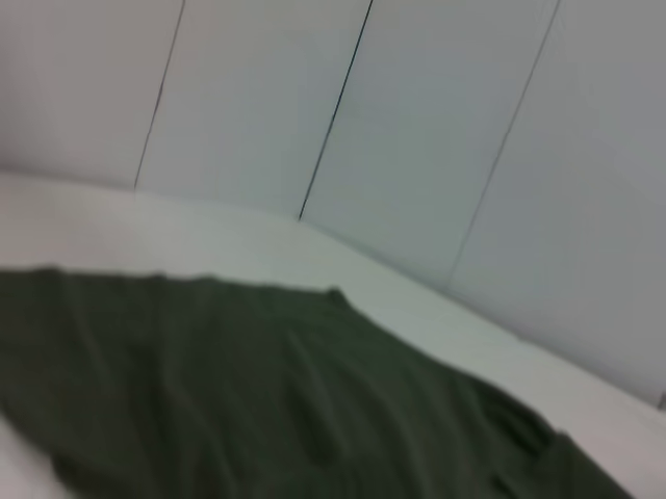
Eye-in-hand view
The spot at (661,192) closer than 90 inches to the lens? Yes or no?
yes
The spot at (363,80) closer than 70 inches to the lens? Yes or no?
yes
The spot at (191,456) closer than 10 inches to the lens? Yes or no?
no
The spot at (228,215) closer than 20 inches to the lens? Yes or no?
no
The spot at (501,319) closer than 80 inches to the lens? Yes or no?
yes
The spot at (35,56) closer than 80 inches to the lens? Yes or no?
yes
